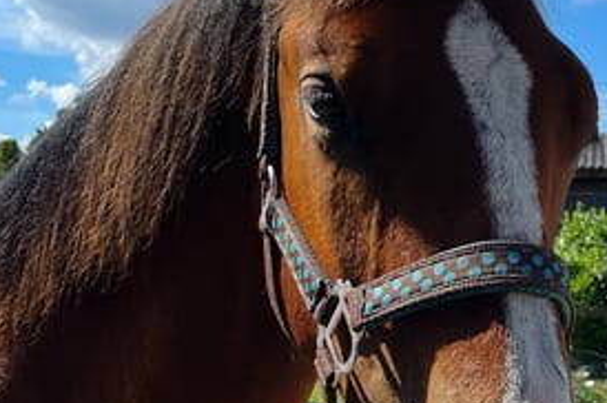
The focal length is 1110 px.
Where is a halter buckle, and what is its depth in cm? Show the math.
Position in the image: (337, 333)
Opposite edges: (333, 386), (340, 282)
Size in pixels = √((340 - 333)² + (386 - 282)²) = 104 px
True size ≈ 7.0 cm
Depth = focal length · true size / size in pixels = 1110 · 7.0 / 104 = 74.7 cm
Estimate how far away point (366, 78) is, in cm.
74.1
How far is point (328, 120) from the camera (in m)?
0.758
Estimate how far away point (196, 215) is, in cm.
85.5
